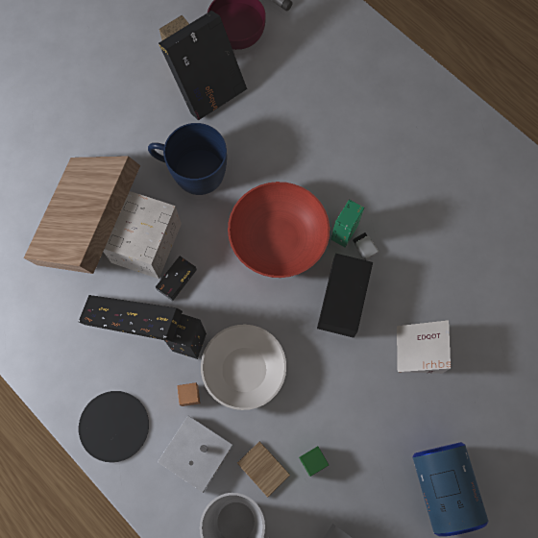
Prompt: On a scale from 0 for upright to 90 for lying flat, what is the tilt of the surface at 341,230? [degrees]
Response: 1°

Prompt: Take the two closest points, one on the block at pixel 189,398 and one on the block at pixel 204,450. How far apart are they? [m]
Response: 0.016 m

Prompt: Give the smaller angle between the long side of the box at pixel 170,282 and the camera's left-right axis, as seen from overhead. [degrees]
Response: 55°

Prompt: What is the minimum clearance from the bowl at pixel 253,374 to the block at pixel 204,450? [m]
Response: 0.039 m

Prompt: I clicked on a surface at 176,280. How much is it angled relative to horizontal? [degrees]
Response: 1°

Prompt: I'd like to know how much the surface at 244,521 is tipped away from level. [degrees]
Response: 0°

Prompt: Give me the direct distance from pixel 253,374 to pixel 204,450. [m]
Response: 0.133 m

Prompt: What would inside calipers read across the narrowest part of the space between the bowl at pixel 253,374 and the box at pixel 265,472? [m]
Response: 0.051 m

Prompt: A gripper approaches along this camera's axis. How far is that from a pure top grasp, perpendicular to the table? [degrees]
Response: 17°

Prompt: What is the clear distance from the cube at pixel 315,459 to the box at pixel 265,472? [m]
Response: 0.022 m

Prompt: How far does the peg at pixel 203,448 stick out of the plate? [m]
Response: 0.016 m

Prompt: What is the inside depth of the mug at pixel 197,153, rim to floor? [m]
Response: 0.072 m

